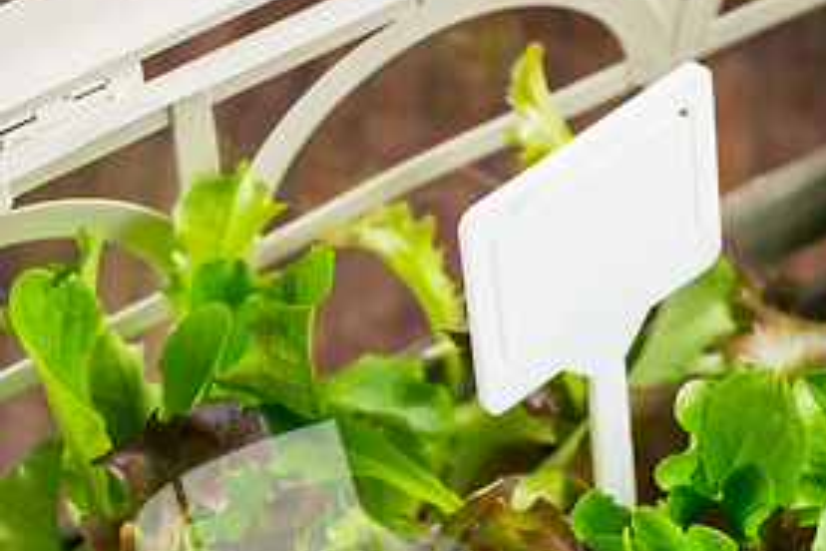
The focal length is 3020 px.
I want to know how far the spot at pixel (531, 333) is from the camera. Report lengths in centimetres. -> 61.3 centimetres.
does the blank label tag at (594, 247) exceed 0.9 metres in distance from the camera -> No.
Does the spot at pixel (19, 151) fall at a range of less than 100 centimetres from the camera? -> Yes.
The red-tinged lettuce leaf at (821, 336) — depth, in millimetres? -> 706 millimetres.
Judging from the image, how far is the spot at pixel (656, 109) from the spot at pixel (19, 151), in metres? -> 0.148 metres.
